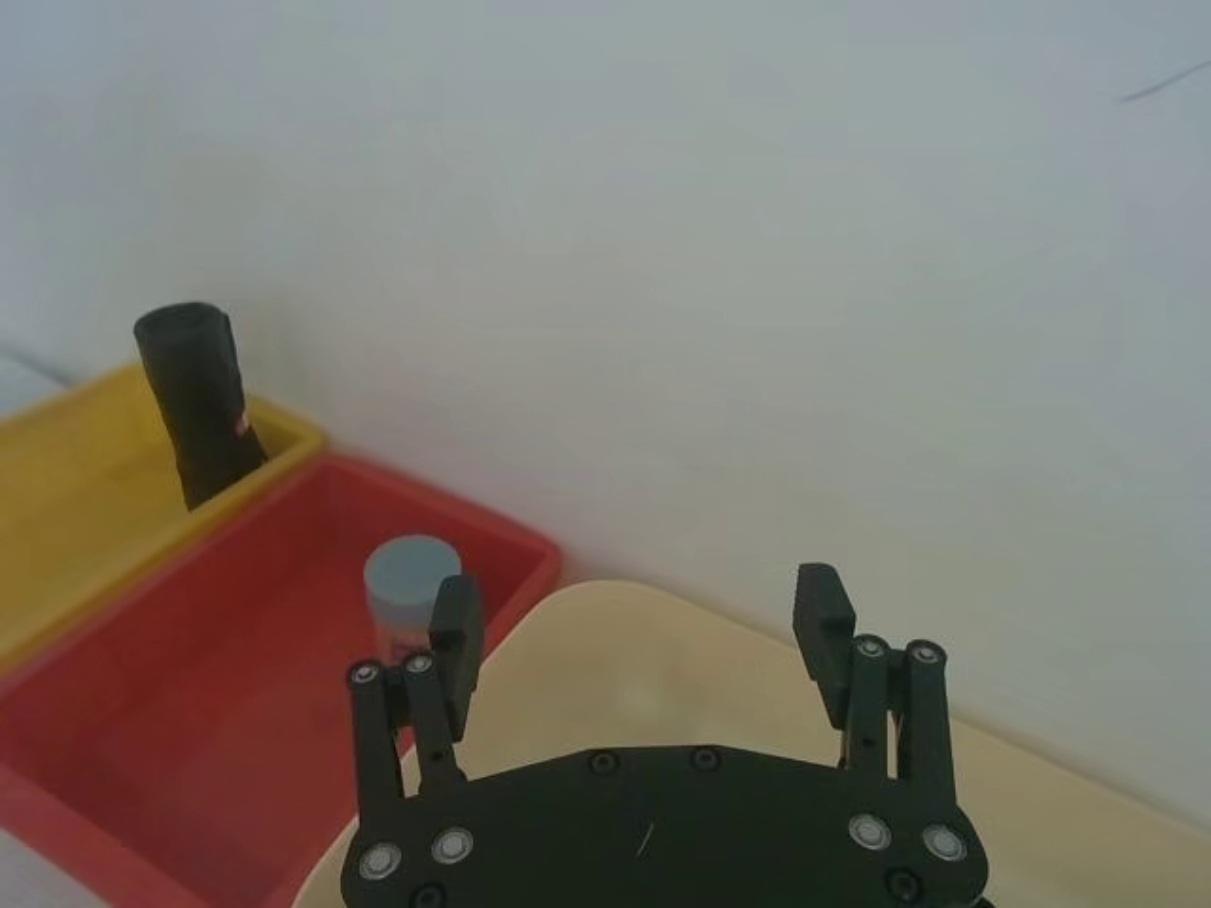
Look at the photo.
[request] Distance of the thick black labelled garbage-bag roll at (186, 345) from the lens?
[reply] 15.6 inches
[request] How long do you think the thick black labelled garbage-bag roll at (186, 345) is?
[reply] 4.4 inches
